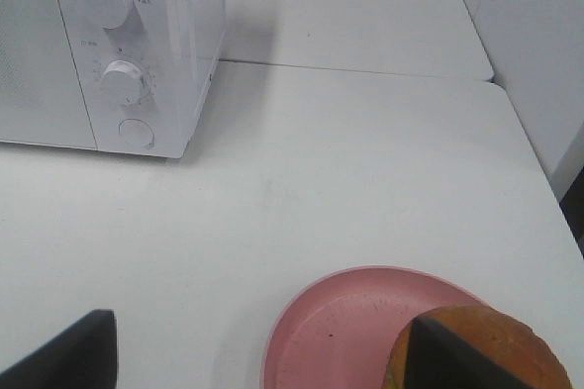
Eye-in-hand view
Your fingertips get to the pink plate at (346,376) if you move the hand 6.4 cm right, 17.2 cm down and 20.4 cm forward.
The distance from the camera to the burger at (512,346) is 28.8 cm.
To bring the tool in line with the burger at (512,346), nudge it right.
